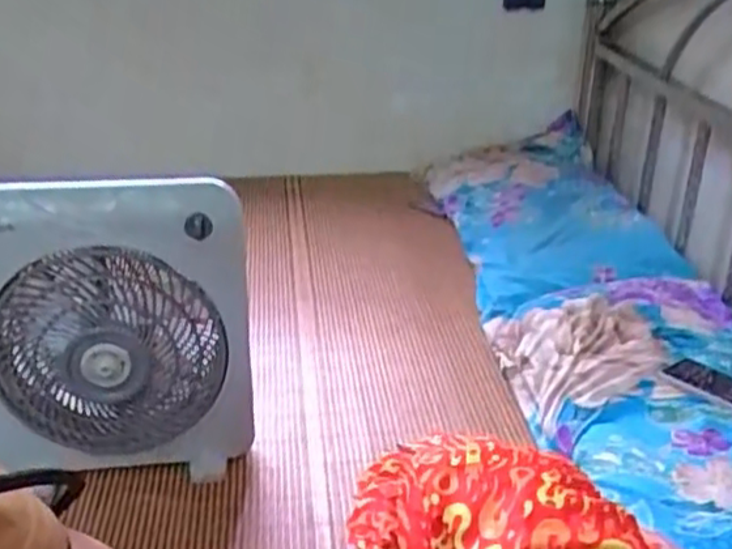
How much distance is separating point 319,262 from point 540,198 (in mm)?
467

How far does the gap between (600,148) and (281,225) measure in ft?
2.746

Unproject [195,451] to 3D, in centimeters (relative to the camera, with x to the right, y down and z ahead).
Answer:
(-21.1, 21.9, 97.5)

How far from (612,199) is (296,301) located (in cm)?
65.9

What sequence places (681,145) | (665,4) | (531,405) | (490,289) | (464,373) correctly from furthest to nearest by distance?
1. (665,4)
2. (681,145)
3. (490,289)
4. (464,373)
5. (531,405)

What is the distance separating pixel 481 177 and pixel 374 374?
22.99 inches

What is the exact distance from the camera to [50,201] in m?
0.840

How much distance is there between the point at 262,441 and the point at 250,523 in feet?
0.390

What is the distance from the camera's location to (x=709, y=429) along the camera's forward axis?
38.32 inches

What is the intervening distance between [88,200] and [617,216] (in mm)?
1027

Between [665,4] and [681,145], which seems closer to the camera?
[681,145]

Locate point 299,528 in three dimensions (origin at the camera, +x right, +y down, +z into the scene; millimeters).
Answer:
(-78, 301, 936)

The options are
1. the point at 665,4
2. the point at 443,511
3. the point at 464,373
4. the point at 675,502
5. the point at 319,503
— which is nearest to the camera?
the point at 443,511

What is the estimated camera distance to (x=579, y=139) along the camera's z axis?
6.387 ft

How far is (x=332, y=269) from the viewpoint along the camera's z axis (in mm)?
1468

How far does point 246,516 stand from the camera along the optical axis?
0.963 m

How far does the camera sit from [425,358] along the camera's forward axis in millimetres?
1290

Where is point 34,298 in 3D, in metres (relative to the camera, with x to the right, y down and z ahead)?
(-0.365, 0.027, 0.868)

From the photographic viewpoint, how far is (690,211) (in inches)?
58.95

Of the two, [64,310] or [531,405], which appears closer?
[64,310]

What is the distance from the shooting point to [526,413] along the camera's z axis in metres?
1.091

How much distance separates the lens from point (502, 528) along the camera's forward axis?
661 mm

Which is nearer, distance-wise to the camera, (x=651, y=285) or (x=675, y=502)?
(x=675, y=502)
